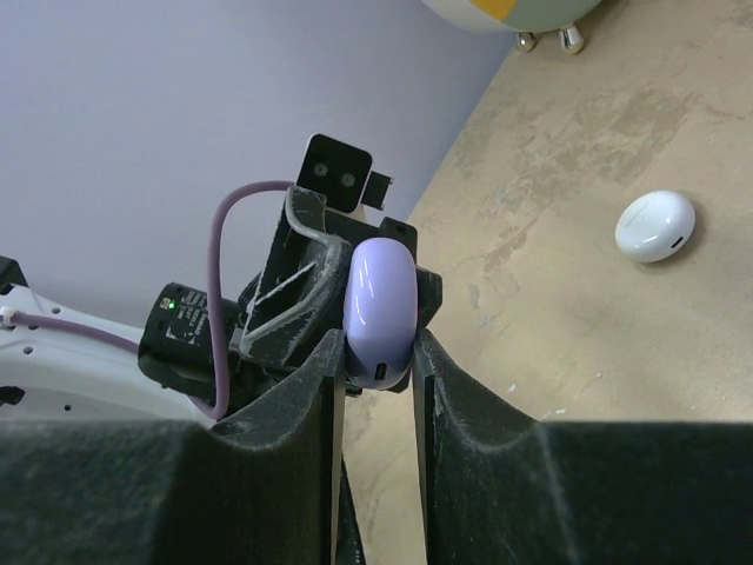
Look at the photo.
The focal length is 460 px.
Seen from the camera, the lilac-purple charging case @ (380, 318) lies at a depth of 134 mm.
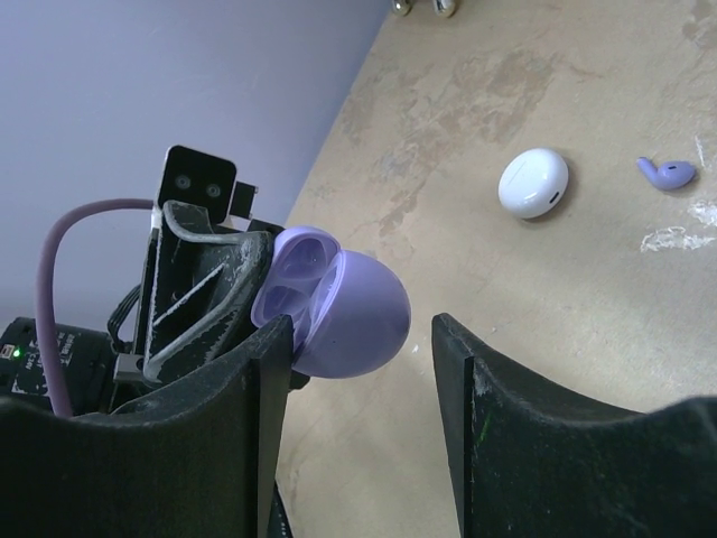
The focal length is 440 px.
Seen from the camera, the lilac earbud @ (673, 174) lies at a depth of 231 mm.
